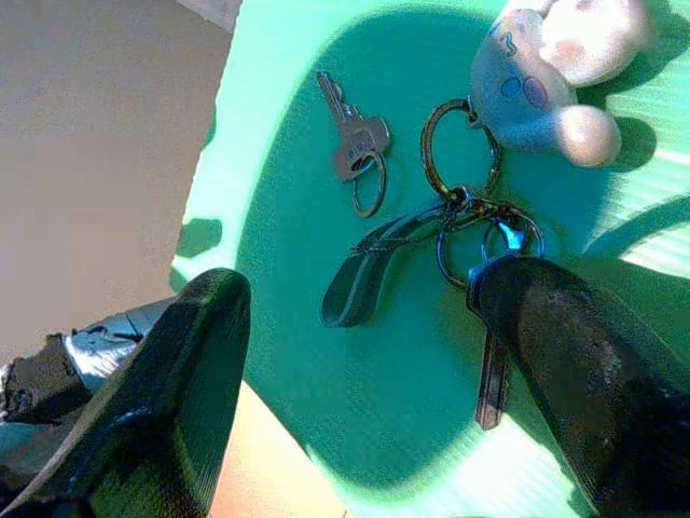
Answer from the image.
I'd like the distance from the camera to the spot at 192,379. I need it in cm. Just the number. 6.5
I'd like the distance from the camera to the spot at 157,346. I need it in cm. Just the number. 6.9
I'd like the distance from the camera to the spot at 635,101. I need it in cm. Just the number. 9.6
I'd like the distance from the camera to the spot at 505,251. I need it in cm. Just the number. 11.2
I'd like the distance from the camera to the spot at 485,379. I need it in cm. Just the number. 11.0
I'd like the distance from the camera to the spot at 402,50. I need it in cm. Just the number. 15.3
